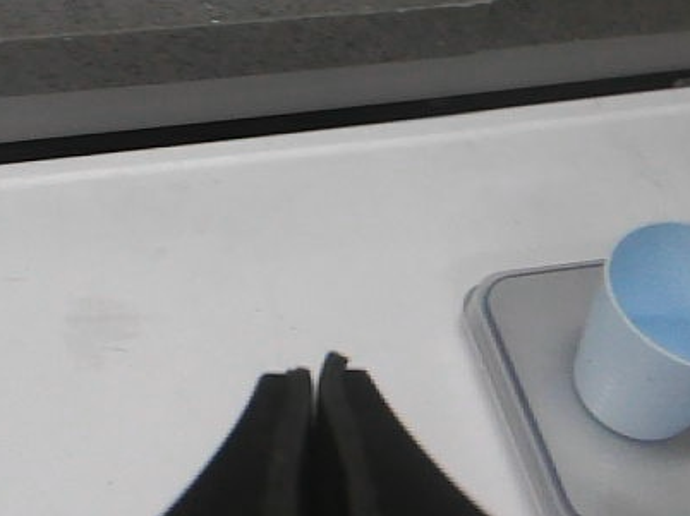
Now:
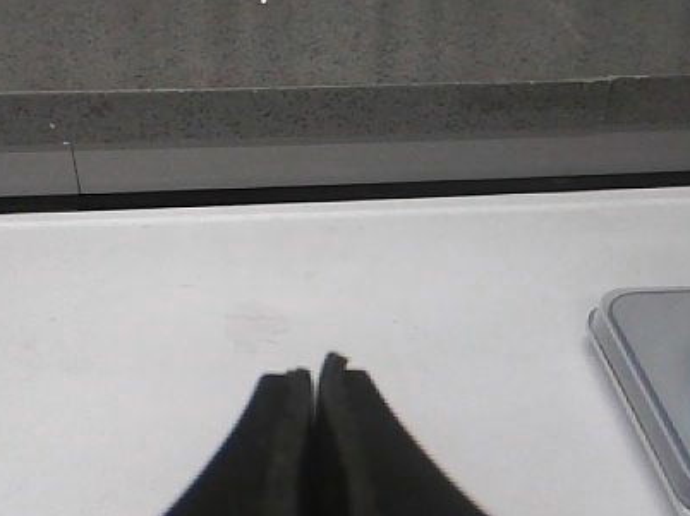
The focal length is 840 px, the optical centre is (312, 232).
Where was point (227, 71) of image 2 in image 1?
[31, 7]
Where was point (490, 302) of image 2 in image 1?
[359, 275]
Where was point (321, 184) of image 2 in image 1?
[166, 127]
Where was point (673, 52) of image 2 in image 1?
out of view
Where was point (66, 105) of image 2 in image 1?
out of view
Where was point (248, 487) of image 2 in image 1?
on the gripper
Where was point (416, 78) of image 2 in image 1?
[267, 9]
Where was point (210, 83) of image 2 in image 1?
[9, 29]
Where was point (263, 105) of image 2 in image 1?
[81, 54]
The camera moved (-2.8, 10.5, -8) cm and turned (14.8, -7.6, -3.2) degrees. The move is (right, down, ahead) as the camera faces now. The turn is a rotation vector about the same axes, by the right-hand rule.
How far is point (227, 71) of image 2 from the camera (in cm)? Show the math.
In image 1: (31, 7)
Lens distortion: small
Corrected for the turn = (31, 7) rotated by (-14.8, 7.6, 3.2) degrees = (164, 222)
Shift in y = 222 − 71 = 151 px
Pixels from centre = 222 − 232 = -10 px
Depth = (focal length × move down − pixels from centre × move ahead) ÷ shift = (840 × 10.5 − (-10) × (-8)) ÷ 151 = (8820 − 80) ÷ 151 = 8740 ÷ 151 = 57.9 cm
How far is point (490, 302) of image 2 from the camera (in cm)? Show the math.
In image 1: (359, 275)
Lens distortion: small
Corrected for the turn = (359, 275) rotated by (-14.8, 7.6, 3.2) degrees = (469, 510)
Shift in y = 510 − 302 = 208 px
Pixels from centre = 510 − 232 = 278 px
Depth = (focal length × move down − pixels from centre × move ahead) ÷ shift = (840 × 10.5 − 278 × (-8)) ÷ 208 = (8820 − (-2224)) ÷ 208 = 11044 ÷ 208 = 53.1 cm
